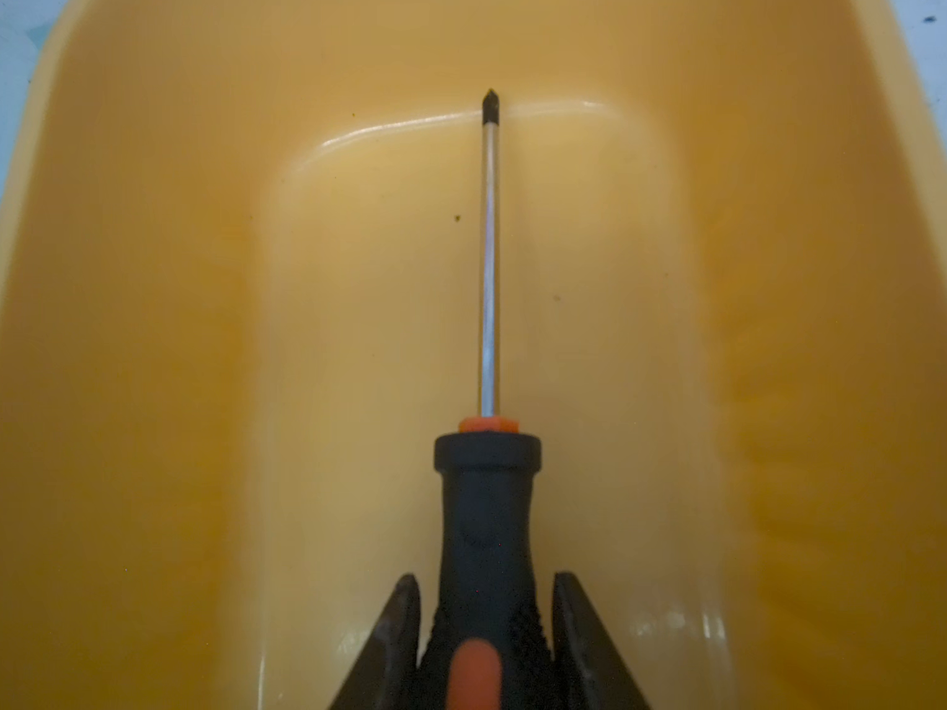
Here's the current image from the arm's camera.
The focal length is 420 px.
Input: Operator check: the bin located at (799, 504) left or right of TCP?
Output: Right.
